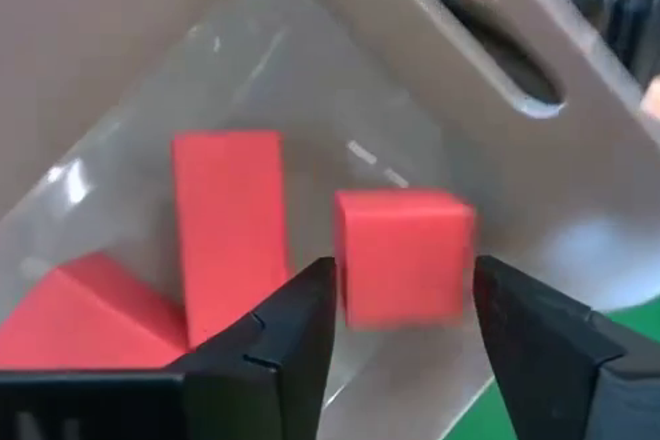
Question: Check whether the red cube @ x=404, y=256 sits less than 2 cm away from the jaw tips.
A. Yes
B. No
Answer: A.

